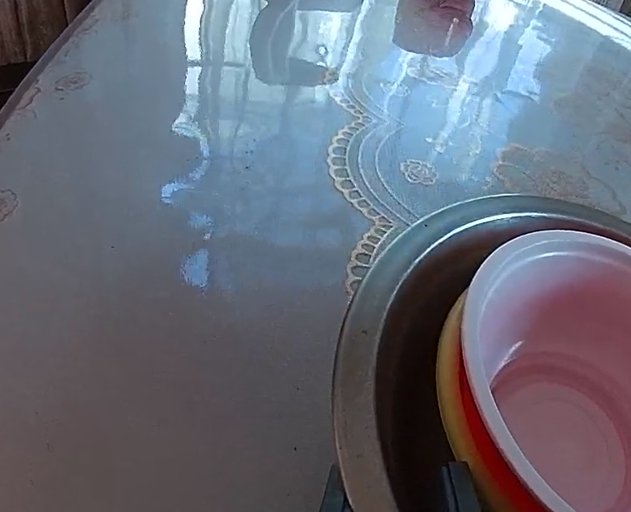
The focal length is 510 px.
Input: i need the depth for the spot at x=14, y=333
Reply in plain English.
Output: Close to 0.172 meters.
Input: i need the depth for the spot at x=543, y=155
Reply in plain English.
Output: Close to 0.302 meters.
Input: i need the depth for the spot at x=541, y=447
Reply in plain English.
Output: Close to 0.144 meters.
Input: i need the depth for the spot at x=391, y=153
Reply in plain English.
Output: Close to 0.272 meters.
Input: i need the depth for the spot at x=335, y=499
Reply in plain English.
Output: Close to 0.095 meters.
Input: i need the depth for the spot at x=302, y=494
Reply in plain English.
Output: Close to 0.146 meters.
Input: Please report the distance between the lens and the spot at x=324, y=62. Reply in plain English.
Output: Somewhere near 0.339 meters.
